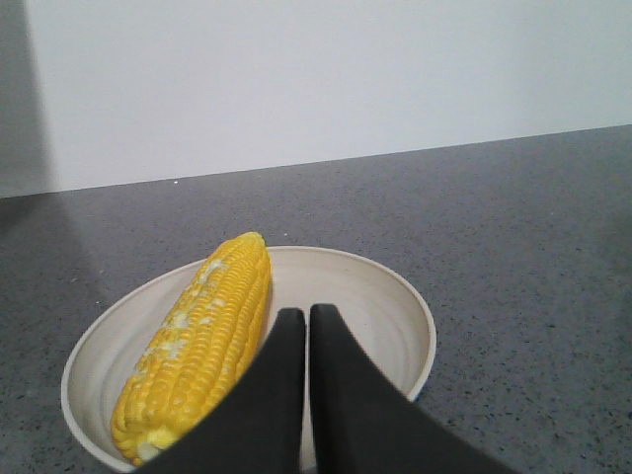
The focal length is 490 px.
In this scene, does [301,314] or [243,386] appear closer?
[243,386]

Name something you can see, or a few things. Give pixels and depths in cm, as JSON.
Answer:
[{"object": "cream plate", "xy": [380, 295], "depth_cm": 29.8}]

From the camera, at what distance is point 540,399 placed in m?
0.230

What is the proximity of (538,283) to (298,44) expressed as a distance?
416 mm

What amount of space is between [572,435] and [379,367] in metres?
0.086

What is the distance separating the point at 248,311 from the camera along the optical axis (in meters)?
0.272

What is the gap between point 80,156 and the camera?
0.638m

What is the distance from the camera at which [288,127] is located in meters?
0.642

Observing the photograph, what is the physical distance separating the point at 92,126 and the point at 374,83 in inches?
14.29

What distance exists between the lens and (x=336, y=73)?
622 millimetres

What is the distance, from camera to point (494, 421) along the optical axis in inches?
8.66

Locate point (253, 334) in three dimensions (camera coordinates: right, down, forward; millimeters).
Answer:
(-28, 65, 267)

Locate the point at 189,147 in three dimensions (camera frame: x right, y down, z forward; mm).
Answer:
(-152, -89, 642)

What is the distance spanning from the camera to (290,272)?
0.335 m

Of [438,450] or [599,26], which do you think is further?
[599,26]

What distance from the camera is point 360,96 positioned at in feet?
2.077

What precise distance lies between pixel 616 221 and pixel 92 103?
576 millimetres

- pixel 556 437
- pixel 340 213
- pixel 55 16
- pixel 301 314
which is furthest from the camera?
pixel 55 16
